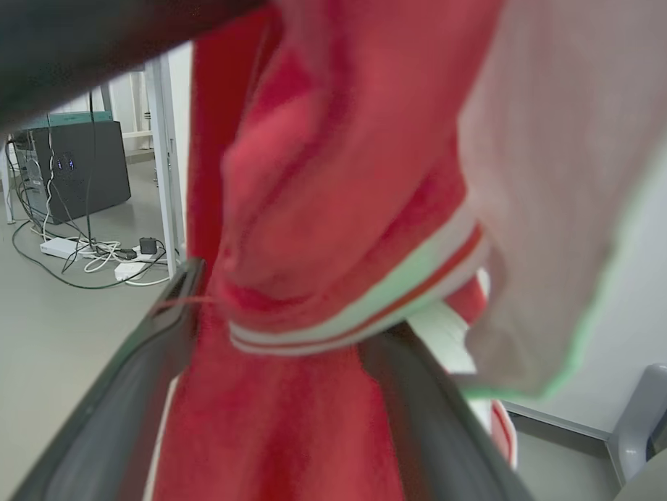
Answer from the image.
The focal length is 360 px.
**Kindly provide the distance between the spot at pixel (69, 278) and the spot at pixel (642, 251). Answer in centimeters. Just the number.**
149

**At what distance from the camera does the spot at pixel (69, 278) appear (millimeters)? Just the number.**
1127

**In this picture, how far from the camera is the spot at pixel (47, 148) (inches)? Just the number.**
56

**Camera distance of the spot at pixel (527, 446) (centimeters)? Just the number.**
73

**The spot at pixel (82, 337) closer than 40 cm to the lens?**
no

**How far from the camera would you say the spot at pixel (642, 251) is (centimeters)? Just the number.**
56

